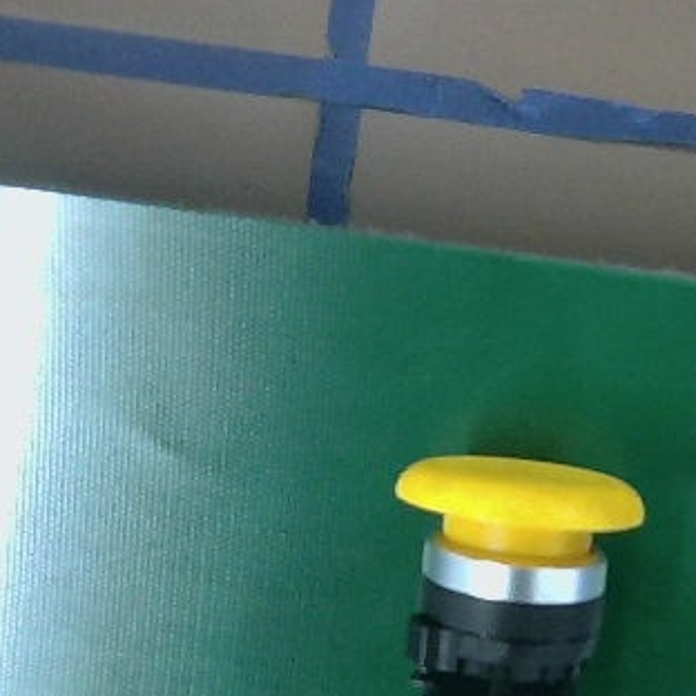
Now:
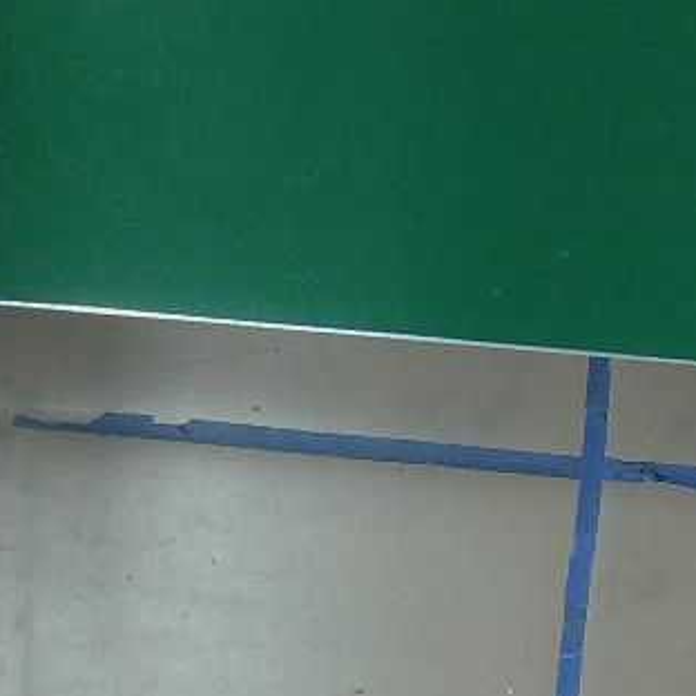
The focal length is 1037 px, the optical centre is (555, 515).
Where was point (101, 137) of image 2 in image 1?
out of view
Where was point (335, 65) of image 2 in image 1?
out of view
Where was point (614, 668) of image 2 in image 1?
out of view
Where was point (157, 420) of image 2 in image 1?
out of view
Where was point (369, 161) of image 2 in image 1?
out of view
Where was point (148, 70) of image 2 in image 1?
out of view
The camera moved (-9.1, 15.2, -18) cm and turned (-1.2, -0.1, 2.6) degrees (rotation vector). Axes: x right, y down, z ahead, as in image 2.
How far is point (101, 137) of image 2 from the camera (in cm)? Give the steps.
Match in image 1: out of view, so can't triangulate
Depth ≈ 36.1 cm
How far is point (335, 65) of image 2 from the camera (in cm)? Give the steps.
Match in image 1: out of view, so can't triangulate
Depth ≈ 35.9 cm
